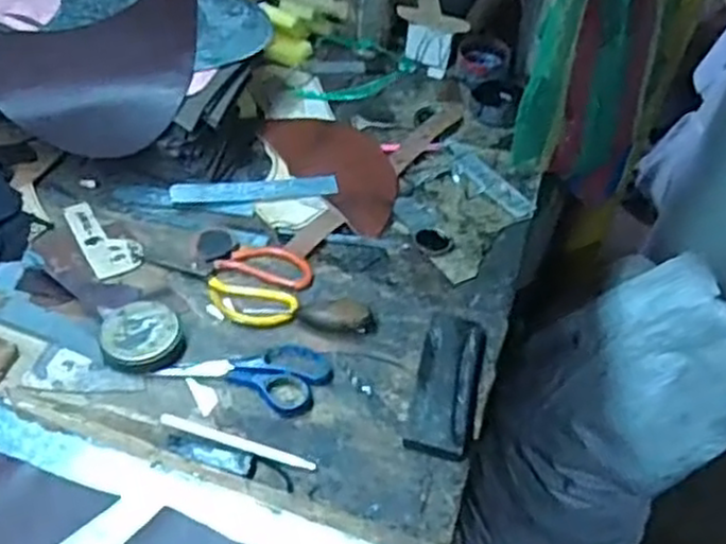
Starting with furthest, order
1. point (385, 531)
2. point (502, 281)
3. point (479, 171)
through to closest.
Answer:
point (479, 171)
point (502, 281)
point (385, 531)

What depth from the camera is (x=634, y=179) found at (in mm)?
2151

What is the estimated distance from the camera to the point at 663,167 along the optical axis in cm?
206.1

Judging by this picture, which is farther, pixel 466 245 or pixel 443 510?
pixel 466 245

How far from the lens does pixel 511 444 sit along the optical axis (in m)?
1.354

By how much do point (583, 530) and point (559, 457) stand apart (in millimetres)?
139

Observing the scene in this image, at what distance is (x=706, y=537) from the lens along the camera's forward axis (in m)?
1.542

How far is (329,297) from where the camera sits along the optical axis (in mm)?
797

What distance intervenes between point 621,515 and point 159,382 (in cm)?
87.1

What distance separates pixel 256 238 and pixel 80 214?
0.656 ft

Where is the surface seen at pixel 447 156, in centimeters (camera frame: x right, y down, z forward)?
(10.4, -14.4, 97.5)

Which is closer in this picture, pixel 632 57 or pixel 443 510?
pixel 443 510

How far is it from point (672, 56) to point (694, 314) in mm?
363

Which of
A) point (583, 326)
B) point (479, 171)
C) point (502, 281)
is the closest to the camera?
point (502, 281)

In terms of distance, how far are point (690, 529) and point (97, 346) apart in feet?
4.158

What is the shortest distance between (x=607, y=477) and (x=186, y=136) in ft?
2.785

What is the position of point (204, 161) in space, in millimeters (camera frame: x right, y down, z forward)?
(-187, -130, 903)

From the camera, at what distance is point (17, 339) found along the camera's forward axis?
73.7 centimetres

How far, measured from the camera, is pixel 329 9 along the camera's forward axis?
1.167 m

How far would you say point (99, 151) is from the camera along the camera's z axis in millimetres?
841

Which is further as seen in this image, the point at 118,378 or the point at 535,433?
the point at 535,433

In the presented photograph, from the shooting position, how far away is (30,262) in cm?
80.1

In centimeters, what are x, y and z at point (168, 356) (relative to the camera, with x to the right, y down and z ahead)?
(-18.7, 8.1, 73.9)
